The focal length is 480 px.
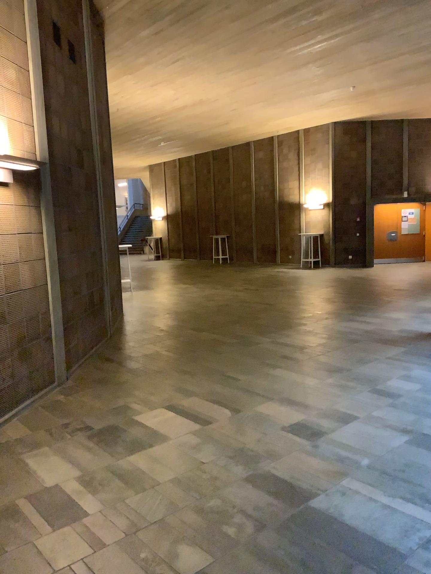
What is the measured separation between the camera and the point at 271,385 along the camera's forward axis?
181 inches

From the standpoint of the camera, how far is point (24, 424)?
3.91 meters

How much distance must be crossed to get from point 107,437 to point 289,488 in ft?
4.85

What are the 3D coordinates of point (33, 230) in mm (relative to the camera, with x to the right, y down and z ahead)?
(-1679, -462, 4426)

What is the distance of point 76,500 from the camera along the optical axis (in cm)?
277

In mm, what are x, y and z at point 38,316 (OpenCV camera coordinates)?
(-1656, 333, 4477)

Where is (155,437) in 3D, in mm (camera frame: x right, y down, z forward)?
(-448, 1177, 3580)

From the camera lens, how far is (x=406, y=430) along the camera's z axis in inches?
138

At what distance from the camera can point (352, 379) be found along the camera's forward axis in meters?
4.65

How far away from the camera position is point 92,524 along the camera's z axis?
254 cm

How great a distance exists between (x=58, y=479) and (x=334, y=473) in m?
1.73

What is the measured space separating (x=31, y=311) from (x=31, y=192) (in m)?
1.10

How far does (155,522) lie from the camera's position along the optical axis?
254 centimetres

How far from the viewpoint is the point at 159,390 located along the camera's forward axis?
181 inches

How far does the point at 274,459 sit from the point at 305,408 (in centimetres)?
94

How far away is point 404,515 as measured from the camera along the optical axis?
2.51 metres
